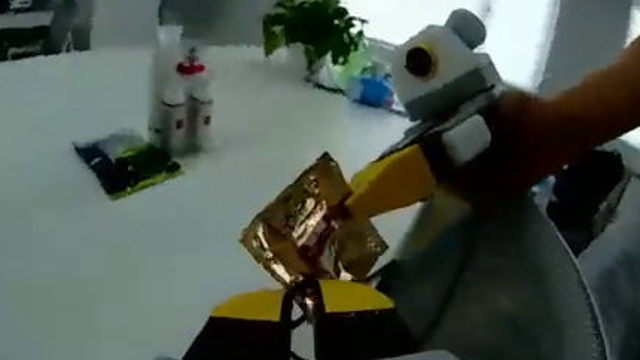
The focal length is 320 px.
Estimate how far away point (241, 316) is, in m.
0.081
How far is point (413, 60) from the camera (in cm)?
21.9
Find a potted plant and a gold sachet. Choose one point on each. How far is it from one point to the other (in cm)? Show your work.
Potted plant: at (313, 21), depth ≈ 105.7 cm
Gold sachet: at (302, 237), depth ≈ 12.7 cm
Offset across the image ≈ 44.9 cm
Depth offset = 105.7 - 12.7 = 93.0 cm
Total distance = √(offset across the image² + depth offset²) = √(44.9² + 93.0²) = 103.3 cm
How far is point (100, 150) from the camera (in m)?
0.392
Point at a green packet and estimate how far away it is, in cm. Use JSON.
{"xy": [127, 165], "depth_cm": 38.1}
